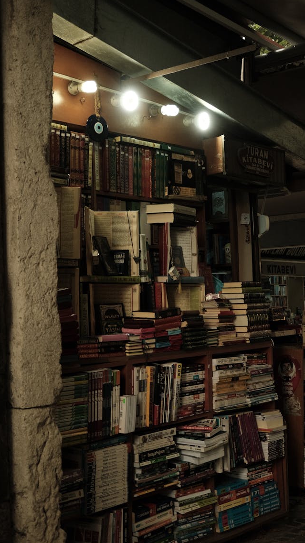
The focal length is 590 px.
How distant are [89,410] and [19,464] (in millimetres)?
923

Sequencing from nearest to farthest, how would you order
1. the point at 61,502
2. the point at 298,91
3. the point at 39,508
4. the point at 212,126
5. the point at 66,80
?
1. the point at 39,508
2. the point at 61,502
3. the point at 66,80
4. the point at 212,126
5. the point at 298,91

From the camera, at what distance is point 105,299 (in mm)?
4272

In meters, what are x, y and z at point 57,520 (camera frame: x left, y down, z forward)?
(0.41, 1.08, 2.53)

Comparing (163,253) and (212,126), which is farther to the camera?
(212,126)

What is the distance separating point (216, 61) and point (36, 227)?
3434mm

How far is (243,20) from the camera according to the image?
5666mm

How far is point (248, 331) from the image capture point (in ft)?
15.2

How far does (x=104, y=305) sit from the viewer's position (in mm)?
4115

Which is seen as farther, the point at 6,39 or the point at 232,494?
the point at 232,494

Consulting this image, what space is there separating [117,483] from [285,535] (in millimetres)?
1636

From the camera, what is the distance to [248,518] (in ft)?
14.3

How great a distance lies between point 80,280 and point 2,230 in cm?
144

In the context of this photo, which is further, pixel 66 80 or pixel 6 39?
pixel 66 80

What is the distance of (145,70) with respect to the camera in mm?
4226

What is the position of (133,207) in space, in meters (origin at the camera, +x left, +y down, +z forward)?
(0.15, -0.50, 4.60)

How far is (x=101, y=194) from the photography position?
4.30m

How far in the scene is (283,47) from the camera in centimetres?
571

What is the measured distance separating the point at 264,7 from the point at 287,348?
10.2 feet

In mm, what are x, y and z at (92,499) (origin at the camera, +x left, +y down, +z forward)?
(345, 1305, 3349)

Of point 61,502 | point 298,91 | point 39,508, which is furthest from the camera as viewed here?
point 298,91

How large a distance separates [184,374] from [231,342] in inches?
23.0

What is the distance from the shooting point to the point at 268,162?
18.7ft
